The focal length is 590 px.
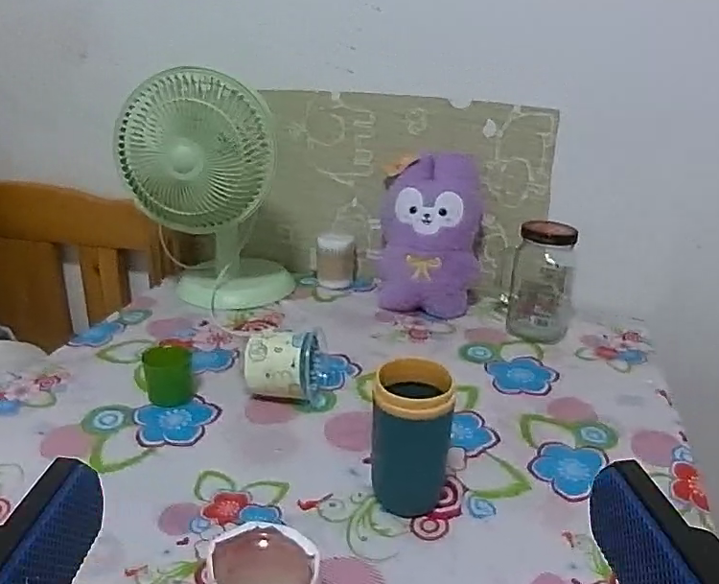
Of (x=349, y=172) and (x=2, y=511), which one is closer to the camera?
(x=2, y=511)

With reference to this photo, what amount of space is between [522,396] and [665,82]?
0.488m

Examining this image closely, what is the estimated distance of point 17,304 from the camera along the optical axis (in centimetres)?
109.7

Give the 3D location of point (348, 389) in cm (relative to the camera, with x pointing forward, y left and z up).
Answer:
(60.7, 1.1, -10.1)

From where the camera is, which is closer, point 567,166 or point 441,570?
point 441,570

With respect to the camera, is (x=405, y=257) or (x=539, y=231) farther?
(x=405, y=257)

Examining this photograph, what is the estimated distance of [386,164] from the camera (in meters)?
0.852

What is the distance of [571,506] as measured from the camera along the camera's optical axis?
0.434 m

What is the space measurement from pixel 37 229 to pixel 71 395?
23.04 inches

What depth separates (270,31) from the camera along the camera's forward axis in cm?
82.3

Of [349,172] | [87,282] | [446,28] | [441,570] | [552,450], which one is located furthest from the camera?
[87,282]

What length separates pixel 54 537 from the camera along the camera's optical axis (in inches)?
3.34

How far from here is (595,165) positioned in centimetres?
77.4

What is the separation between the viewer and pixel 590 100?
74.7 cm

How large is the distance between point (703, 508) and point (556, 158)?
52.2 cm

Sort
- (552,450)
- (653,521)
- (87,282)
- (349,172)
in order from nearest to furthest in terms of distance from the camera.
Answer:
1. (653,521)
2. (552,450)
3. (349,172)
4. (87,282)

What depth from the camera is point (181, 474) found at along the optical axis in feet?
1.523

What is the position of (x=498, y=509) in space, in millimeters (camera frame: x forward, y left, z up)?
(435, -111, -171)

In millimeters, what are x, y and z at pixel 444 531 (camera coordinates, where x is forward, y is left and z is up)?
(413, -64, -179)

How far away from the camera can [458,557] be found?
0.387 metres

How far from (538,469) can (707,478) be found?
2.022 ft

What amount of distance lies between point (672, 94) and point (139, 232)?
33.96 inches

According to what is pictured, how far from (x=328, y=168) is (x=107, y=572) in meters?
0.662
